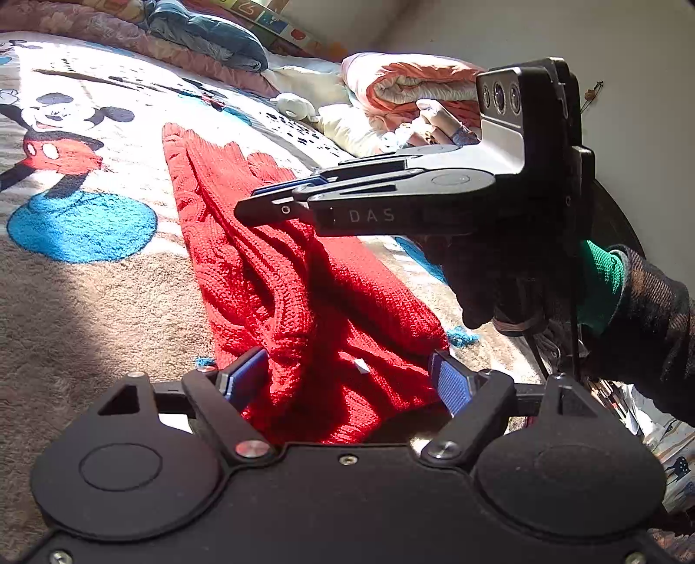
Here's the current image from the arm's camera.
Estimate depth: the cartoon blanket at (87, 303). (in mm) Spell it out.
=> One hundred twenty-four millimetres
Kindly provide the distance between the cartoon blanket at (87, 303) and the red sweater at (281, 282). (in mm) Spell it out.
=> One hundred nine millimetres
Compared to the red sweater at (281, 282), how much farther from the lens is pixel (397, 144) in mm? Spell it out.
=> Four hundred twenty-five millimetres
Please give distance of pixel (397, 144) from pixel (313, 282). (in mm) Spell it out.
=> Four hundred eighty-four millimetres
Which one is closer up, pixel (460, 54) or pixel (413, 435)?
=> Pixel (413, 435)
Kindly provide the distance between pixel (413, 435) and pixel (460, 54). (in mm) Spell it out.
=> One thousand eight hundred seventy-eight millimetres
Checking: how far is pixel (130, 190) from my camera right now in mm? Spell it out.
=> Two hundred eleven millimetres
